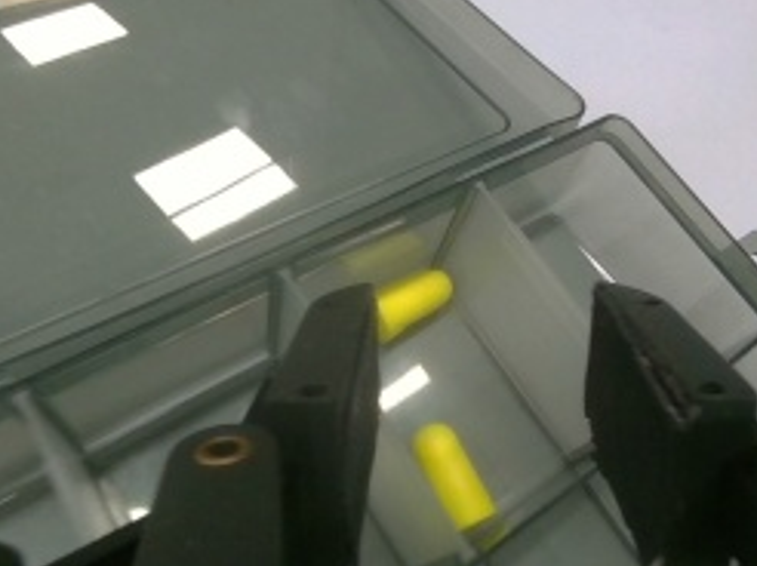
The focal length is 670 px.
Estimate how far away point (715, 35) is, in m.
0.264
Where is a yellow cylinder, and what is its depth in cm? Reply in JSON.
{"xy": [438, 447], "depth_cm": 15.0}
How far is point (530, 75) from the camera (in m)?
0.228
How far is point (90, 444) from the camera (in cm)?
14.3
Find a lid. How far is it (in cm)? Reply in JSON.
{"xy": [53, 158], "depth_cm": 17.3}
